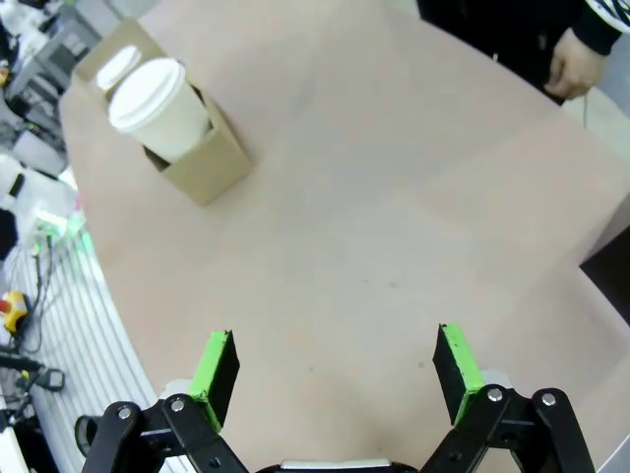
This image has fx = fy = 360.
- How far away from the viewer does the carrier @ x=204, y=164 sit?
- 38.7 cm
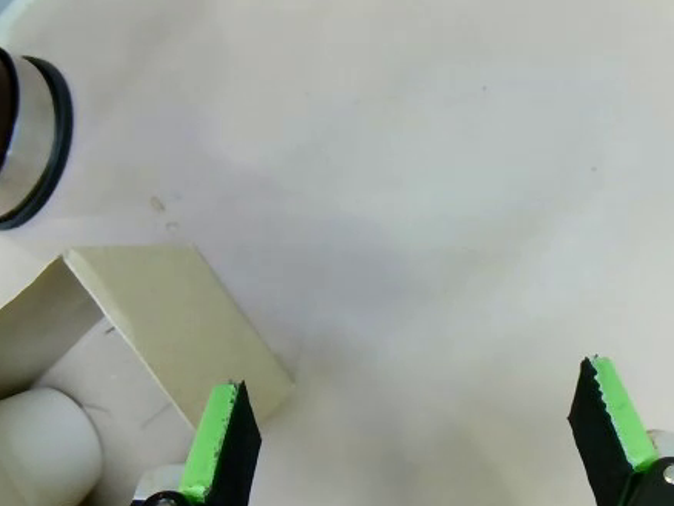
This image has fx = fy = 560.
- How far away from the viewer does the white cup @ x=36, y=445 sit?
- 22.9 cm
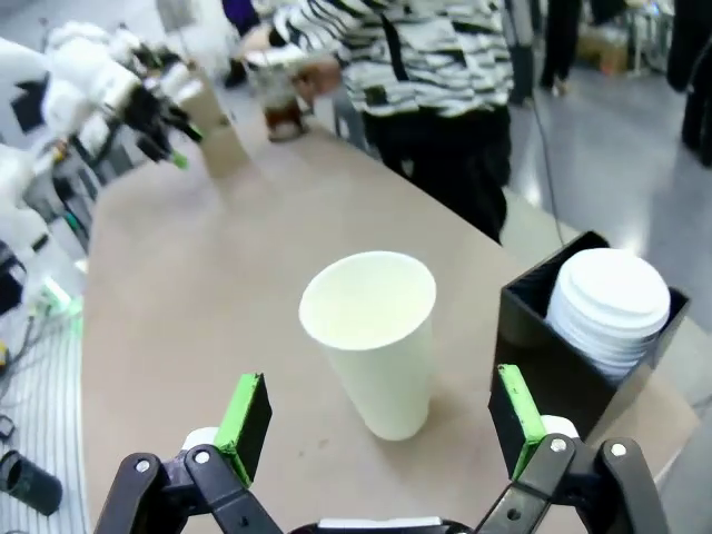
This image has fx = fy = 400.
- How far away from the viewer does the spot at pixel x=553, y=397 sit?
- 27.0 cm
